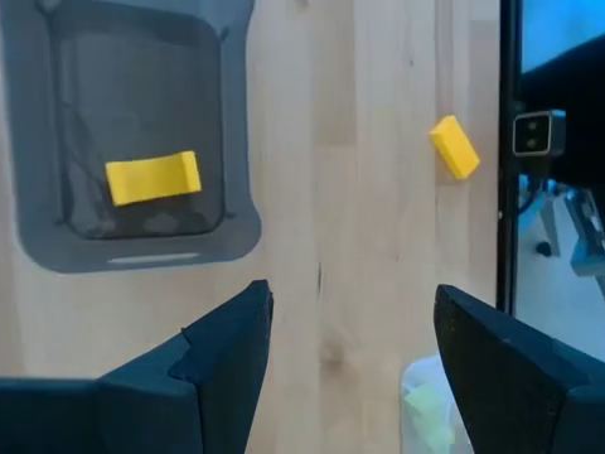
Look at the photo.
(1) From the image, estimate how long the block @ [153, 178] really is. Answer in cm.
Solution: around 6.2 cm
(2) Determine the physical width of the block @ [153, 178]. Answer in cm.
Solution: Close to 3.2 cm.
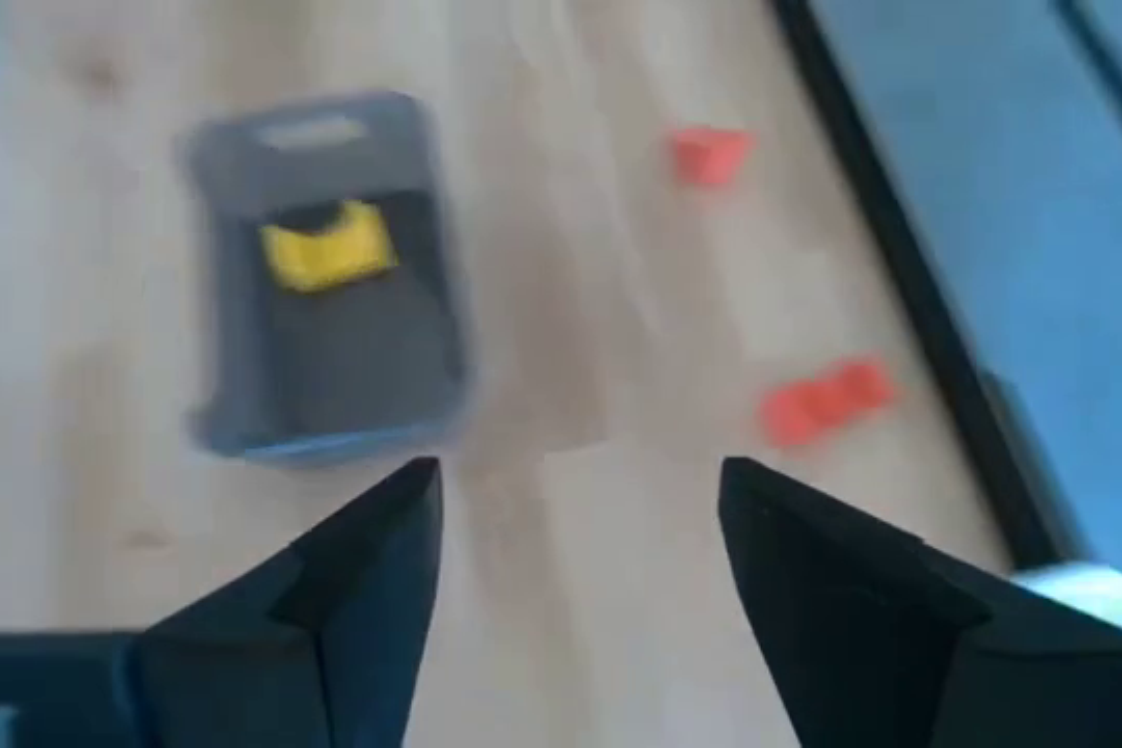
(3) Determine the physical width of the red block @ [707, 148]. Answer in cm.
Solution: Close to 4.6 cm.
